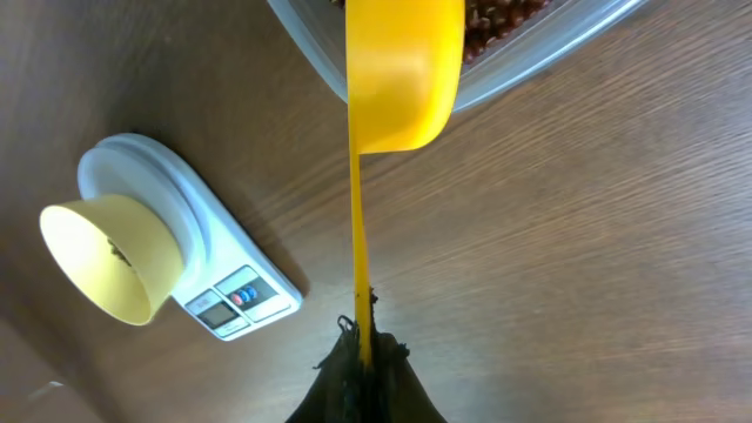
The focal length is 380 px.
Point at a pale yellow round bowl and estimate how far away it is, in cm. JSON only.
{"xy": [100, 219], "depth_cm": 27.9}
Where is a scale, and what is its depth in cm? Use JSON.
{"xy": [233, 291], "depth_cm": 35.9}
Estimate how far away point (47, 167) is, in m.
0.436
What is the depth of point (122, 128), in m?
0.345
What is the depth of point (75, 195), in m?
0.440
